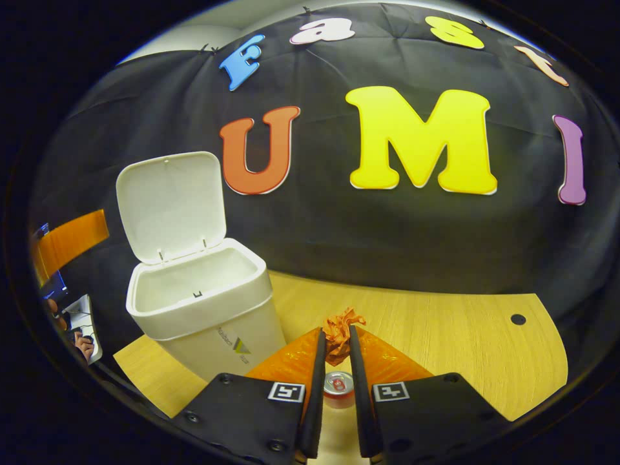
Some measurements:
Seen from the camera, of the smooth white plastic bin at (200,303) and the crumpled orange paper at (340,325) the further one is the smooth white plastic bin.
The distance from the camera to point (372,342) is 0.106 metres.
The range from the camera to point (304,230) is 0.587 metres.
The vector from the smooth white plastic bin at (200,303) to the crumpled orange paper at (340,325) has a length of 0.160 metres.
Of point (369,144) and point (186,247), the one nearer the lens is point (186,247).
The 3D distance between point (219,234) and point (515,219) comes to 0.671 metres.
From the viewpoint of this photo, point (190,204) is 0.320 metres away.
